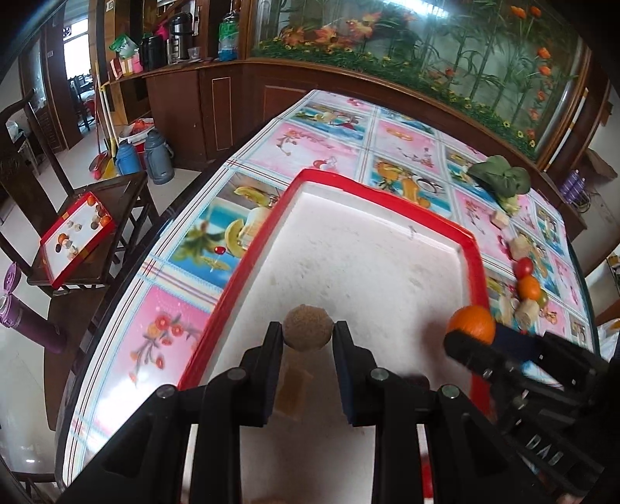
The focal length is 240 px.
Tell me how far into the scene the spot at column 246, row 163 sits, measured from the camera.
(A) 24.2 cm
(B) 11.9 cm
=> (A)
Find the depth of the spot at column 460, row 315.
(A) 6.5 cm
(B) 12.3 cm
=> (B)
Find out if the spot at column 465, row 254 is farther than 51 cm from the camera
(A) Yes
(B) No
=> (B)
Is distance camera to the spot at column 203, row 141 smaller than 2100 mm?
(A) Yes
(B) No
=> (A)
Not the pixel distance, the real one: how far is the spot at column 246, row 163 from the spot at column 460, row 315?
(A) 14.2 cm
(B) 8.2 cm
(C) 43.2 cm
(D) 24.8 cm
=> (D)
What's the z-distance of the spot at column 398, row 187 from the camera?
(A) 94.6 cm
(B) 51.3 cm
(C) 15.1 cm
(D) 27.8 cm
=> (D)
